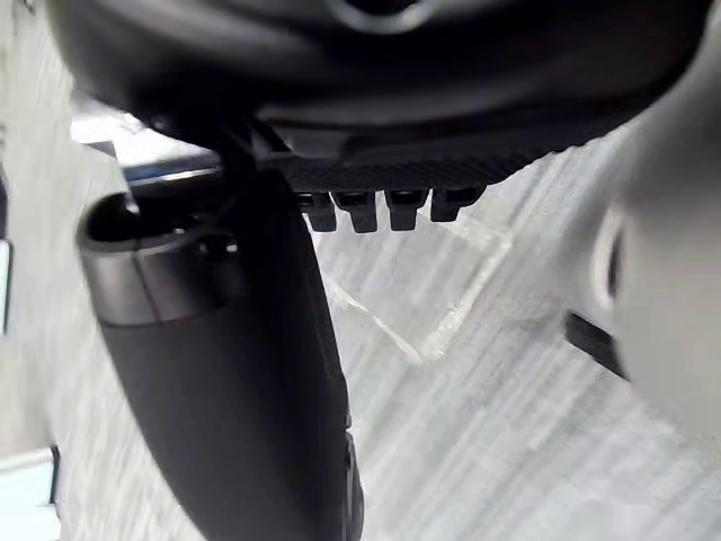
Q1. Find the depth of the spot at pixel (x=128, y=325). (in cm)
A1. The spot at pixel (x=128, y=325) sits about 4.4 centimetres away.

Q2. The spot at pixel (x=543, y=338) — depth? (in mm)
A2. Its depth is about 514 millimetres.

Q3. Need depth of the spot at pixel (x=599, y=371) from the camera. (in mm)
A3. The camera is 475 millimetres from the spot at pixel (x=599, y=371).

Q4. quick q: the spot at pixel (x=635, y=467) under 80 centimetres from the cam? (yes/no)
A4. Yes.

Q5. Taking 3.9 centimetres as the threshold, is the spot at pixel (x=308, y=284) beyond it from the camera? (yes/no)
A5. Yes.

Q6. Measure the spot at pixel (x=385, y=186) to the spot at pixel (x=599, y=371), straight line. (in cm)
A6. Roughly 54.7 centimetres in a straight line.

